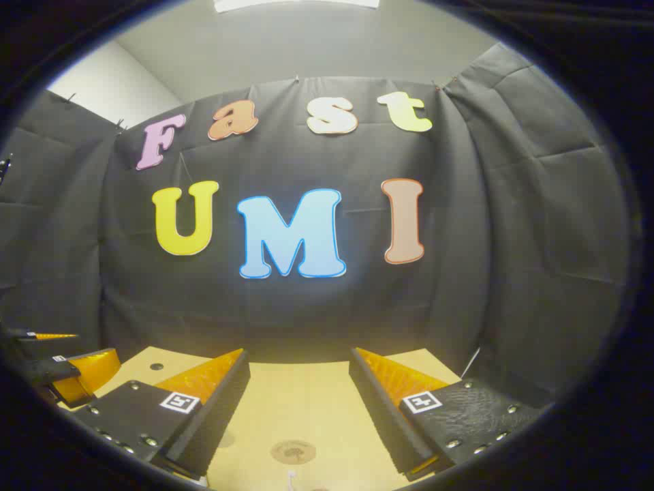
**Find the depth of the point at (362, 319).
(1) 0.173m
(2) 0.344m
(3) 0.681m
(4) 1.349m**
3

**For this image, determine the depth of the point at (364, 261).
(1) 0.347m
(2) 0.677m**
2

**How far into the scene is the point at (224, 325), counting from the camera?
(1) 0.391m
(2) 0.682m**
2

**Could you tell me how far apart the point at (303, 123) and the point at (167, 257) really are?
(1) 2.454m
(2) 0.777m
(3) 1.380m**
2

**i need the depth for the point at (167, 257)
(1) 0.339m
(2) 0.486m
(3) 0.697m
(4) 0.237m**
3

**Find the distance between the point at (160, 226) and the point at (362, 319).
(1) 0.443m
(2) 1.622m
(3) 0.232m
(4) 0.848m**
4

